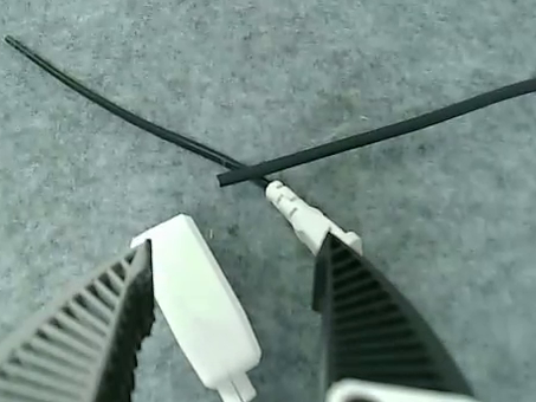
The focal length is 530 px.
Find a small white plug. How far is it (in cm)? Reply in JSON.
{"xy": [304, 220], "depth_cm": 18.1}
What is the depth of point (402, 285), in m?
0.184
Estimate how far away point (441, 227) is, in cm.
19.3
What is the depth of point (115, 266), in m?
0.113
